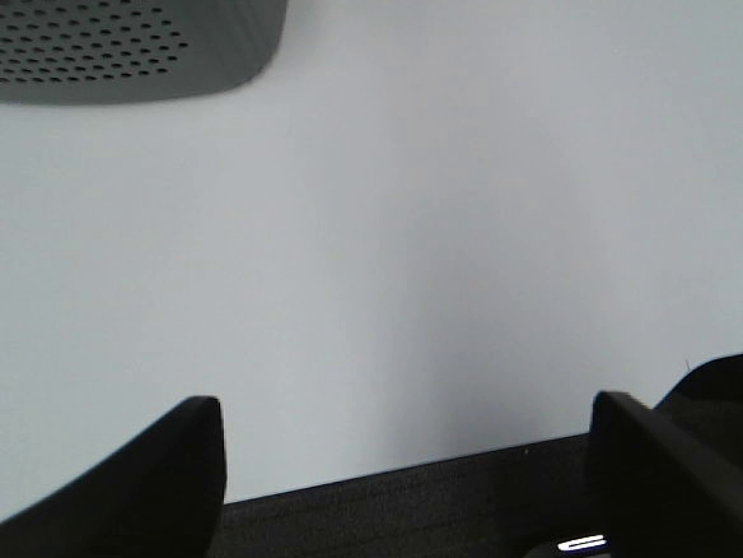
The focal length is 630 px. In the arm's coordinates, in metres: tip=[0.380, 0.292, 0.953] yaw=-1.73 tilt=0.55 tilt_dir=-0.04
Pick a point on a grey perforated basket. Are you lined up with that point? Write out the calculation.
Grey perforated basket: at (129, 47)
Where the gripper would land: (424, 405)
Gap right in the image ≈ -0.149 m
Gap up in the image ≈ 0.178 m
Image right, in the arm's axes = (cos(yaw), sin(yaw)) = (cos(-1.73), sin(-1.73)) = (-0.159, -0.987)
Image up, in the arm's axes = (-sin(yaw), cos(yaw)) = (0.987, -0.159)
Move = gap right · image right + gap up · image up = -0.149 · (-0.159, -0.987) + 0.178 · (0.987, -0.159) = (0.199, 0.119) m
Goal = tip + move = (0.380, 0.292) + (0.199, 0.119) = (0.579, 0.411) m
Length of the move = √(0.199² + 0.119²) = 0.232 m
Lined up (within 0.02 m)? 0.232 ≥ 0.02, so no
